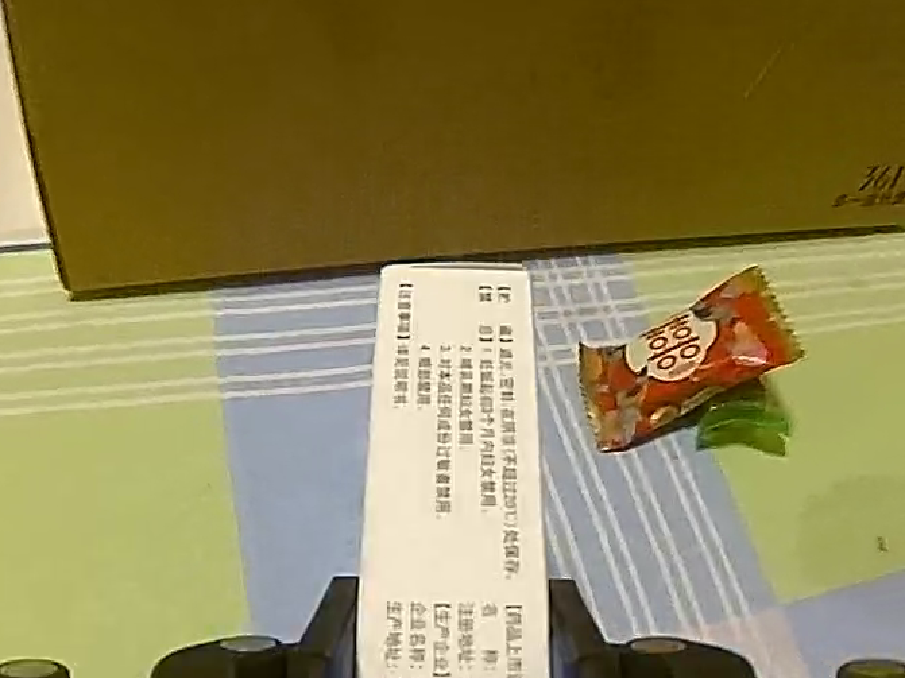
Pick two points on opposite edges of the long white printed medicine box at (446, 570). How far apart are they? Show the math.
Actual span ≈ 2.5 cm
Opposite edges: (360, 570), (546, 570)
Apparent span = 546 - 360 = 186 px
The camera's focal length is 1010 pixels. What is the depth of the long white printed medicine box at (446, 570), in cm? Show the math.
Depth = focal length * actual span / apparent span = 1010 * 2.5 / 186 = 13.6 cm
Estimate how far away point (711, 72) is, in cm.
30.5
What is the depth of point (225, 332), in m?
0.322
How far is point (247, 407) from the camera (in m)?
0.304
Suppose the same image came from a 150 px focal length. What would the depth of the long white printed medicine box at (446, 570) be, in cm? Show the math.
Depth = focal length * actual span / apparent span = 150 * 2.5 / 186 = 2.0 cm
